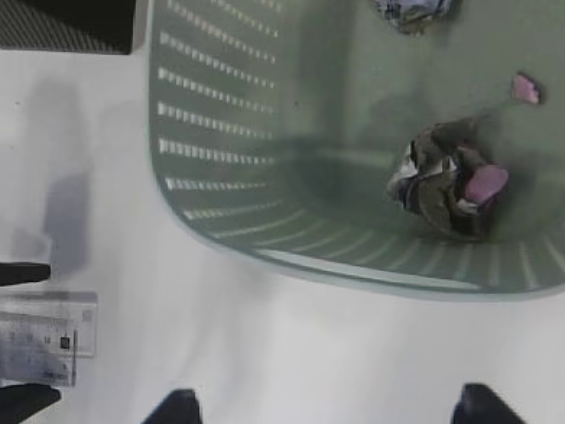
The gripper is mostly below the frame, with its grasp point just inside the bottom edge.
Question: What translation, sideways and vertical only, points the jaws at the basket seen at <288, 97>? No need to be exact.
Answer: Left by 10 millimetres; up by 11 millimetres

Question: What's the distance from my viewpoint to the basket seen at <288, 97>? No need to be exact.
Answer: 300 millimetres

